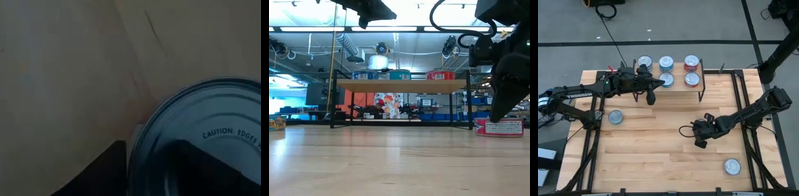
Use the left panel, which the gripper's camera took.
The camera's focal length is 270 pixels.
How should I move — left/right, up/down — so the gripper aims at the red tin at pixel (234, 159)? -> right: 3.3 cm, down: 0.2 cm
